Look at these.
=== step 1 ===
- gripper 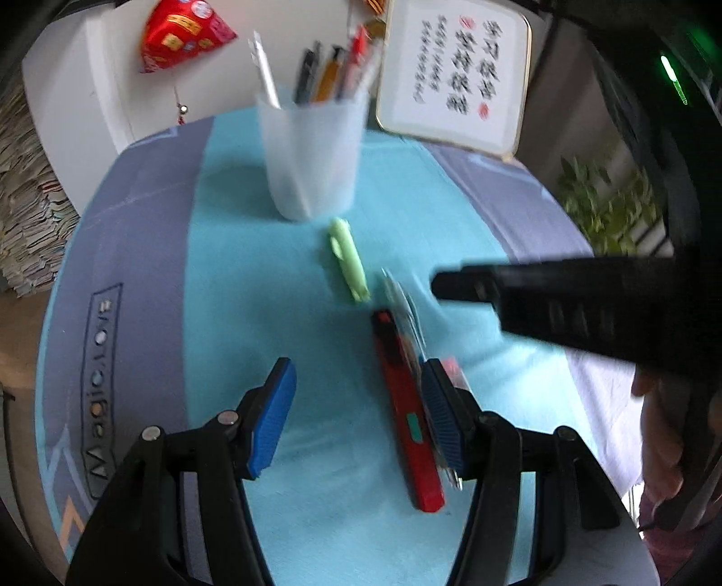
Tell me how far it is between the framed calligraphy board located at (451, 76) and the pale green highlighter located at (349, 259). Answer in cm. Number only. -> 28.1
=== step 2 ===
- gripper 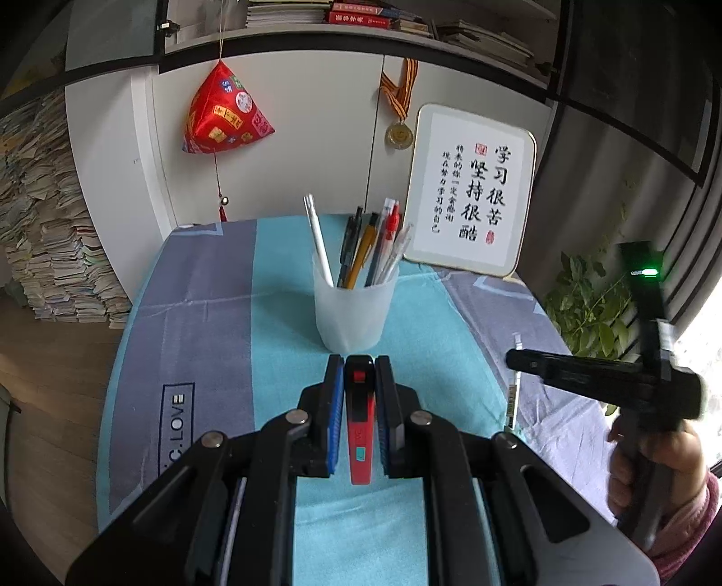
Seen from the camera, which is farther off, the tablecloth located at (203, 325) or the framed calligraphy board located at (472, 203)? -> framed calligraphy board
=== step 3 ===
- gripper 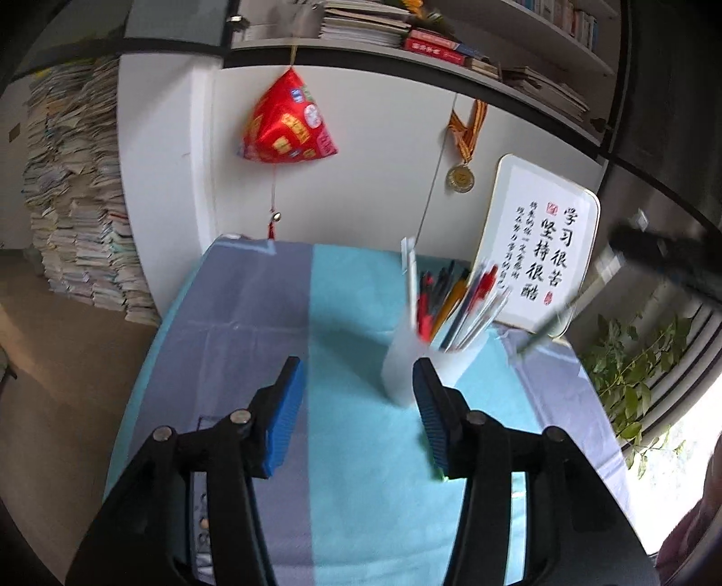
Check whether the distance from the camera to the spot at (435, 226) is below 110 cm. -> Yes.
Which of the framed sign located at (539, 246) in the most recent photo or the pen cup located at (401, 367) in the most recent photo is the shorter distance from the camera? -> pen cup
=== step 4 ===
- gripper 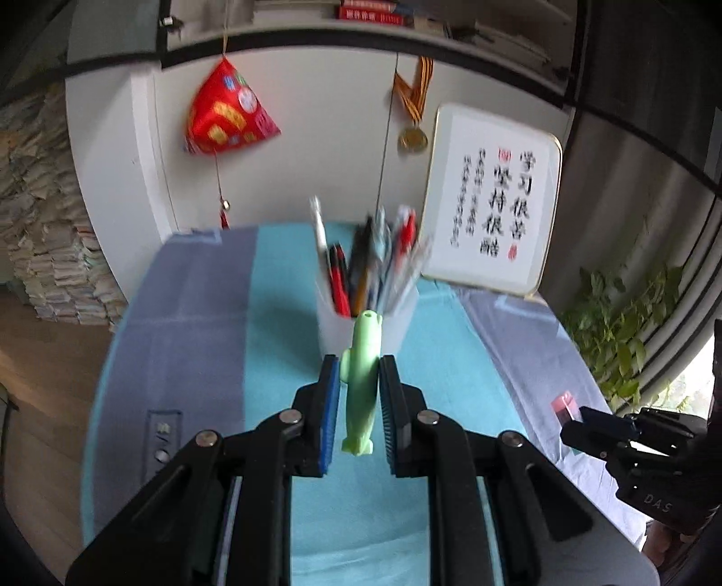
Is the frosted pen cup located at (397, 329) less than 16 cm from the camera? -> No.
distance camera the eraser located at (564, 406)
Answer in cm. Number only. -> 13.9
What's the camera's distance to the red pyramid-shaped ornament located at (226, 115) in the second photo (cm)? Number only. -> 36.5
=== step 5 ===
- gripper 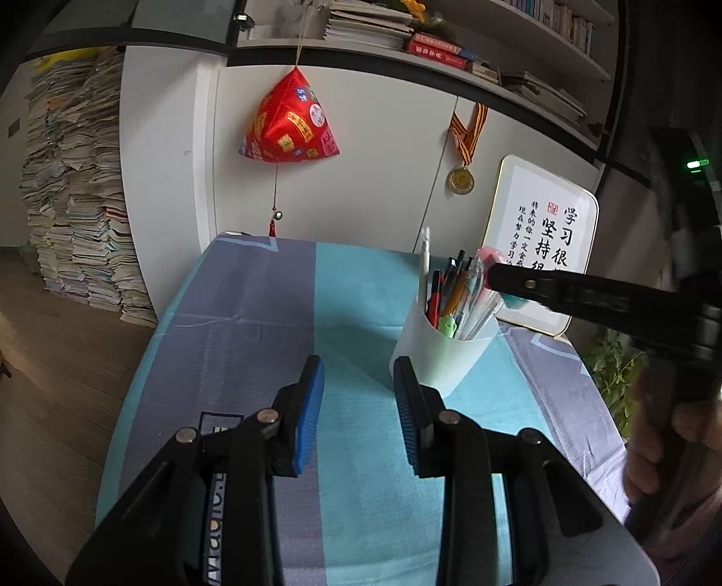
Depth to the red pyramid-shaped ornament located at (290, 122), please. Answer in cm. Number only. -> 37.5
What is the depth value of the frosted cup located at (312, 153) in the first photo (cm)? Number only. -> 15.4
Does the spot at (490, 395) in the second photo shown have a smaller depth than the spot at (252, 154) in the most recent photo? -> Yes.
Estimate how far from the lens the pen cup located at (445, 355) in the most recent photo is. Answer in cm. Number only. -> 20.1
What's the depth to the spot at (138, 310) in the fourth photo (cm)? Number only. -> 26.3
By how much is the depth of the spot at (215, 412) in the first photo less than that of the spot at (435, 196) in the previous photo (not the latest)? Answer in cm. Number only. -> 19.7
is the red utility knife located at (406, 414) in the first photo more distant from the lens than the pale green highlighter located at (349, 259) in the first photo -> No.
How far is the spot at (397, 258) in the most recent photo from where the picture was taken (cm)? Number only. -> 45.3
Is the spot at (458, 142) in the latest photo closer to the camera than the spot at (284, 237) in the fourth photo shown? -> No.
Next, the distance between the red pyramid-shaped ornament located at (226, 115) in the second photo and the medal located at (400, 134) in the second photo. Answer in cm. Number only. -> 38.6
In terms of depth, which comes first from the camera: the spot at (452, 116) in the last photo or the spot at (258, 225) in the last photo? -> spot at (452, 116) in the last photo
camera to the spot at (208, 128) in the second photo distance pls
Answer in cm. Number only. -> 34.7
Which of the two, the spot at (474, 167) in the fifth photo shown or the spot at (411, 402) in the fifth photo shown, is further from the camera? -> spot at (474, 167) in the fifth photo shown
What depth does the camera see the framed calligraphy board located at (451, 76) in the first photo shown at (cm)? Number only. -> 24.8
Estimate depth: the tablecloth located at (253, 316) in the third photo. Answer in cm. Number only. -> 30.5
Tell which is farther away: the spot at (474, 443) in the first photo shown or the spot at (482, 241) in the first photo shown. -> spot at (482, 241) in the first photo shown
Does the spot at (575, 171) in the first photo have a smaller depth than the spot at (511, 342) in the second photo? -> No.
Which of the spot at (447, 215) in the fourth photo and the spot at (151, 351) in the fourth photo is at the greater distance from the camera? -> spot at (447, 215) in the fourth photo
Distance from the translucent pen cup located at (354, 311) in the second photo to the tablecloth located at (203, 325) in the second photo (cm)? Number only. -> 18.4
